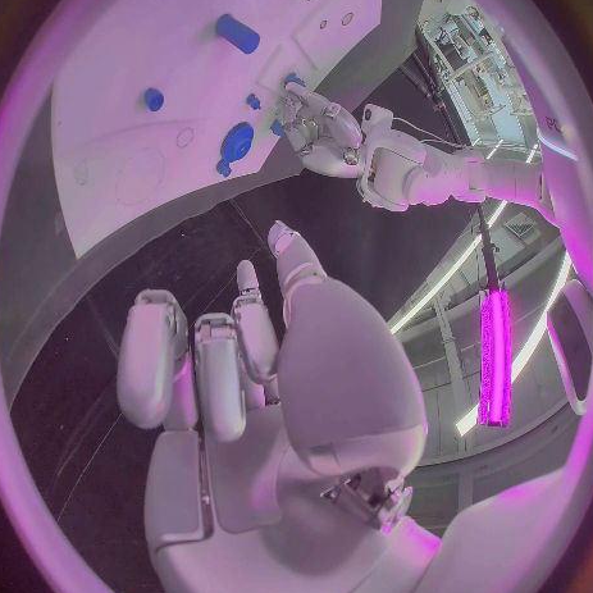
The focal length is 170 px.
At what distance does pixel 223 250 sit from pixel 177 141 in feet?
2.30

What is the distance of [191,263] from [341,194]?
2.769 feet

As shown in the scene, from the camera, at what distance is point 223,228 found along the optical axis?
2.602 feet

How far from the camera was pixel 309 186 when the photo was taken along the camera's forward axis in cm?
89.1

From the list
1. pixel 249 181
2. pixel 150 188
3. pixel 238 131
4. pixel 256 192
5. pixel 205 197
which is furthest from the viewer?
pixel 256 192

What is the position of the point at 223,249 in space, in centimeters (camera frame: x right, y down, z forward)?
(-36.2, -19.0, 80.1)

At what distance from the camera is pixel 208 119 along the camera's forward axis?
0.499ft

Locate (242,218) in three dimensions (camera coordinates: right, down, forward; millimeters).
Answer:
(-290, -341, 873)

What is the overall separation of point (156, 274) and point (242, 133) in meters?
0.64

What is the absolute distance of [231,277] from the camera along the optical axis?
32.94 inches

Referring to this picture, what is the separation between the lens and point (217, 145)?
0.20m

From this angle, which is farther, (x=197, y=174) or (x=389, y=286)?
(x=389, y=286)

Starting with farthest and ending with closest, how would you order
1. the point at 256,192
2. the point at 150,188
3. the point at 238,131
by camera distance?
1. the point at 256,192
2. the point at 238,131
3. the point at 150,188

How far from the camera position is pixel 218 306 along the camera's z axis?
786 mm

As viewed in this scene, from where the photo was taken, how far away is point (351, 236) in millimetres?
1040

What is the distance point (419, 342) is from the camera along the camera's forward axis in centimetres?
236.3

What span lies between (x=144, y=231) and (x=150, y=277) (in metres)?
0.52

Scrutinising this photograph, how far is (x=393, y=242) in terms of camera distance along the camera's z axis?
105.3 cm

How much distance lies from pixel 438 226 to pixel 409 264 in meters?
0.34

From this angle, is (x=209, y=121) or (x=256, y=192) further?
(x=256, y=192)

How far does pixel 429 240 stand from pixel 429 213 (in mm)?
166

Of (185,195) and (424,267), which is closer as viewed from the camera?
(185,195)

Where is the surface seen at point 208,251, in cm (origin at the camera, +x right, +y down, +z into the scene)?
(-41.6, -17.1, 74.0)
